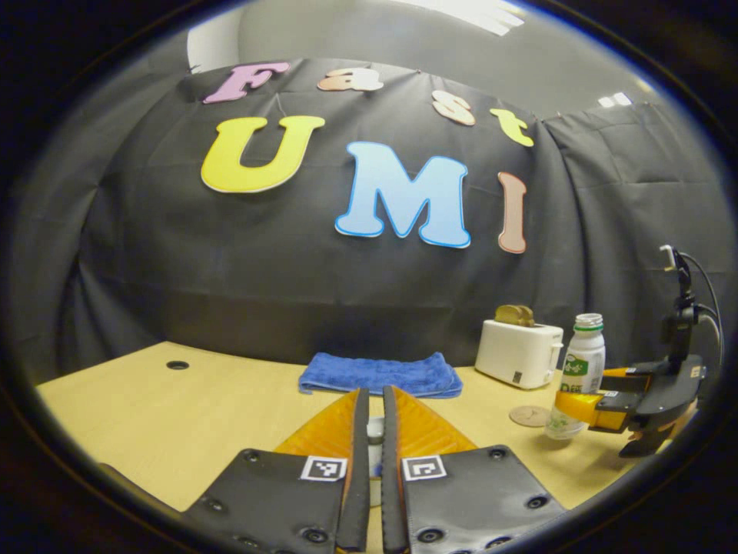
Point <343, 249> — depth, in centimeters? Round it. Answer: Point <343, 249> sits about 62 cm away.
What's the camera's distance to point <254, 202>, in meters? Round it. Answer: Somewhere near 0.58 m.
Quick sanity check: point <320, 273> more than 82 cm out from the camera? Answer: No
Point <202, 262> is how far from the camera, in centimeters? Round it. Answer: The camera is 55 cm from point <202, 262>.
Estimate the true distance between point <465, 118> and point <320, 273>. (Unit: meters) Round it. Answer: Around 0.91 m, point to point.
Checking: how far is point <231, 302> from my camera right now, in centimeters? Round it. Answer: About 57 cm from the camera.
